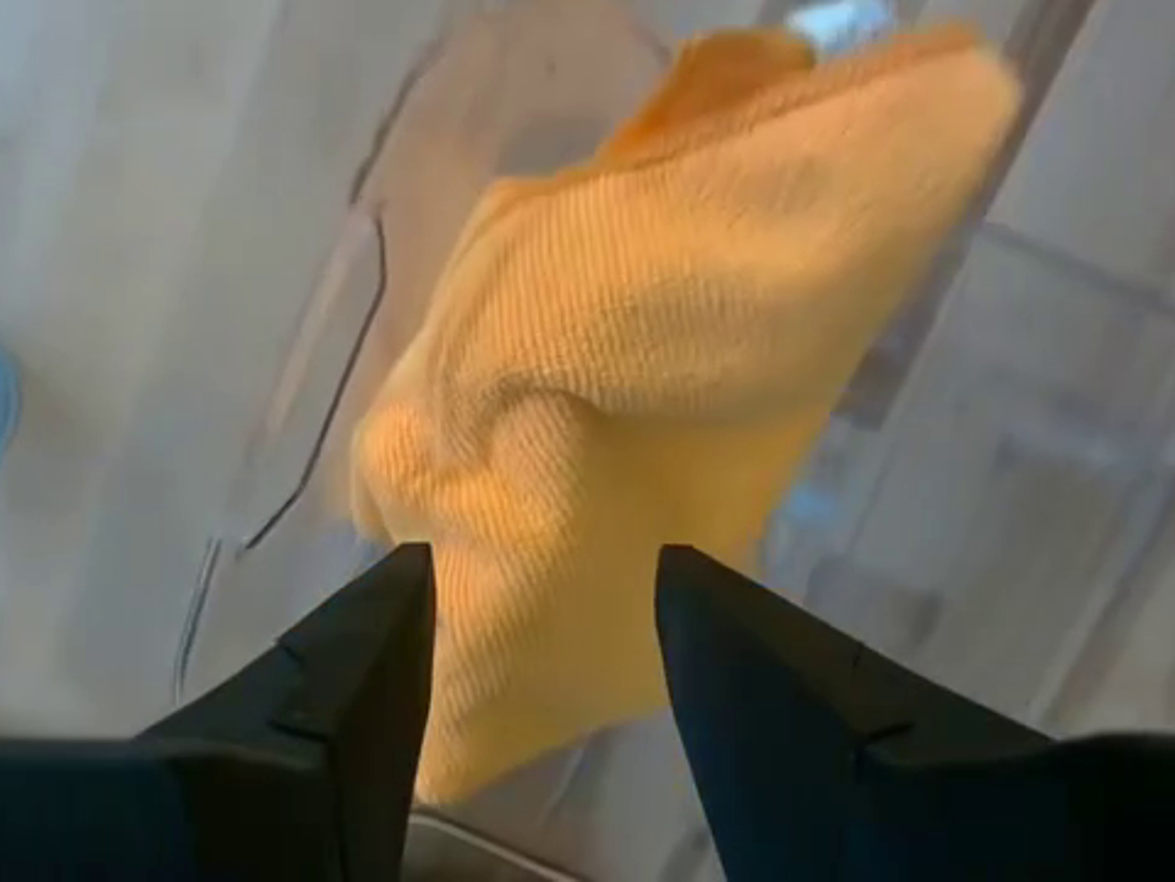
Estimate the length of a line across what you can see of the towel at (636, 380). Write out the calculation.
True size ≈ 9.4 cm
Edges: (448, 265), (791, 474)
Apparent size = sqrt((791 - 448)^2 + (474 - 265)^2) = 402 px
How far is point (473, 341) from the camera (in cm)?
17.2
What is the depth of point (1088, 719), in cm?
25.7
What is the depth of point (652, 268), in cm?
15.7
